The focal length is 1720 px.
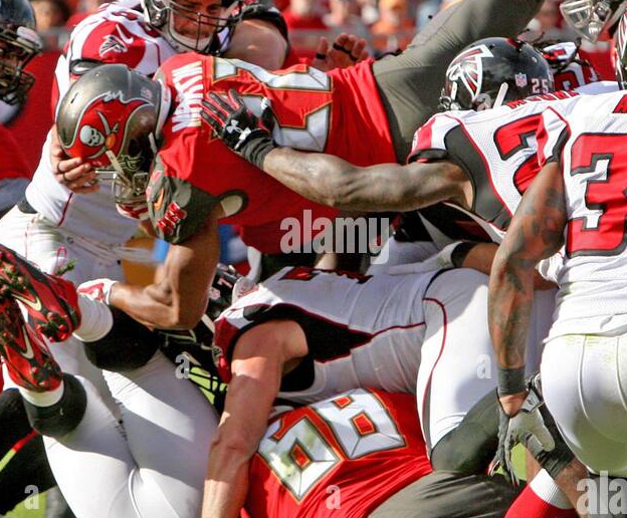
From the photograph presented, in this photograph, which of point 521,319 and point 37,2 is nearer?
point 521,319

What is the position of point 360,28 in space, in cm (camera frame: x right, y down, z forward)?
(31, -152, 1133)

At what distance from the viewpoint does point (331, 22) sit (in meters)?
11.5

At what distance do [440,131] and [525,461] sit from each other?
3.28 metres

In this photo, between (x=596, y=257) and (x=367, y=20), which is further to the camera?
(x=367, y=20)

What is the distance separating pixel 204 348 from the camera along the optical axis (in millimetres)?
5196

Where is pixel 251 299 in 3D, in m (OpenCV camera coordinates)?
(-0.18, 0.12, 5.04)

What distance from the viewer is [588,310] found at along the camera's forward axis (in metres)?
3.40

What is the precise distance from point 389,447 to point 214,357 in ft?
2.16

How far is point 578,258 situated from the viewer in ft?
11.3

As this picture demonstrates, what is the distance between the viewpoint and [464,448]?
4563 mm

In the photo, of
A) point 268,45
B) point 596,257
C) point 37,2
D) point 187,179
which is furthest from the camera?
point 37,2

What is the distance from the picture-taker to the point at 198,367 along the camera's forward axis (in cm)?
519

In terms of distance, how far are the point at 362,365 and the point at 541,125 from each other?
61.4 inches

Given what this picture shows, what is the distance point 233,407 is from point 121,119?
86 cm

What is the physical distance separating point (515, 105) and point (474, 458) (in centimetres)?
100

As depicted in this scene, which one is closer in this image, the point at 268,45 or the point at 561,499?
the point at 561,499

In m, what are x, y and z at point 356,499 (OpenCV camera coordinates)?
(0.12, 0.65, 4.62)

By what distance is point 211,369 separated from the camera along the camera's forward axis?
518 cm

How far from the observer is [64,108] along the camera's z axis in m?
4.93

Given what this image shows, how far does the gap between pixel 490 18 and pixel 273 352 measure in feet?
4.06

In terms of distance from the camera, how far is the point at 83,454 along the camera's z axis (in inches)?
193

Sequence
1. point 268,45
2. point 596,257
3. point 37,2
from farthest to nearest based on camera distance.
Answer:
point 37,2
point 268,45
point 596,257
